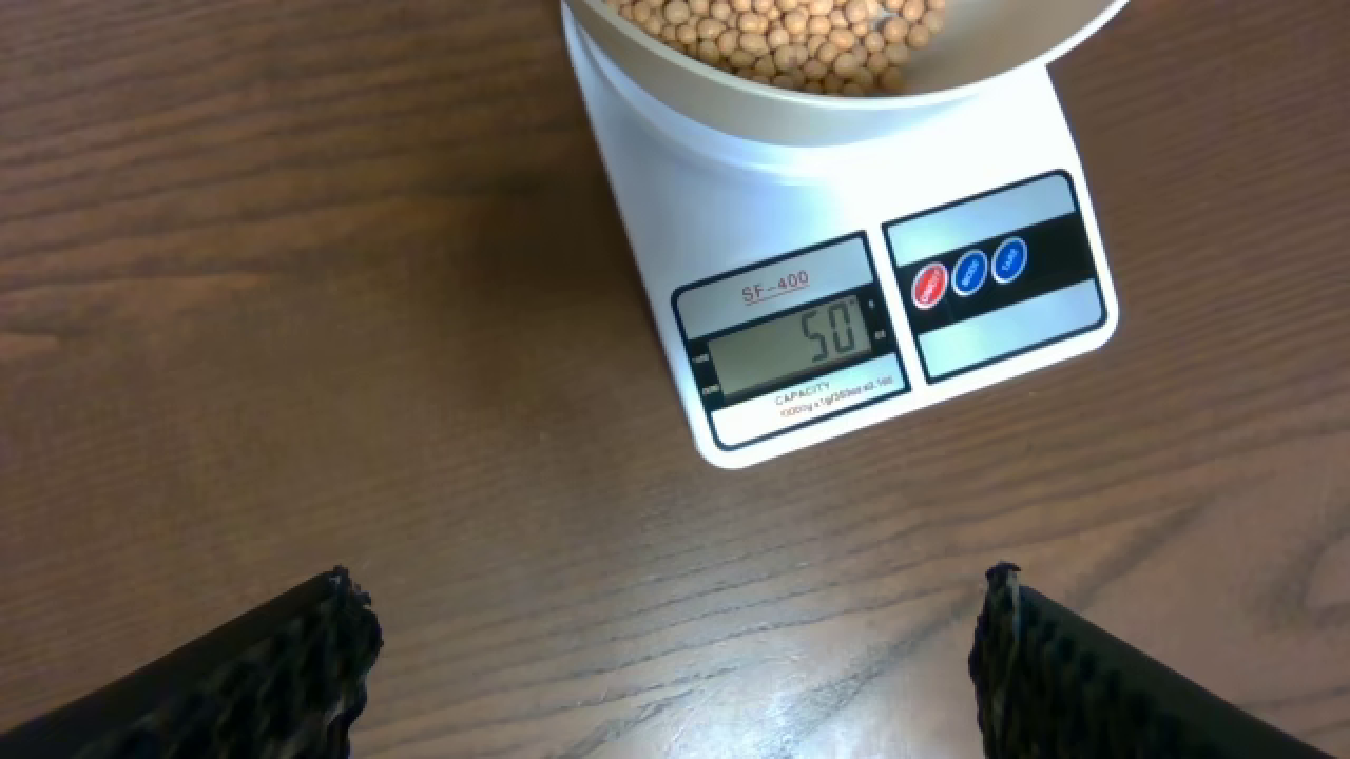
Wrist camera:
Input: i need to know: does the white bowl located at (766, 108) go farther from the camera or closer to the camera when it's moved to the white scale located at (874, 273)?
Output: Farther
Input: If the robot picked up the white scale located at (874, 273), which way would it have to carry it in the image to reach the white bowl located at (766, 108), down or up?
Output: Up
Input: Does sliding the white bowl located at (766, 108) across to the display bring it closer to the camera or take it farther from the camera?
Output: Farther
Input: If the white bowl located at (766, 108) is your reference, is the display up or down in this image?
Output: Down
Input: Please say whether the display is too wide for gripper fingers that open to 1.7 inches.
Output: No
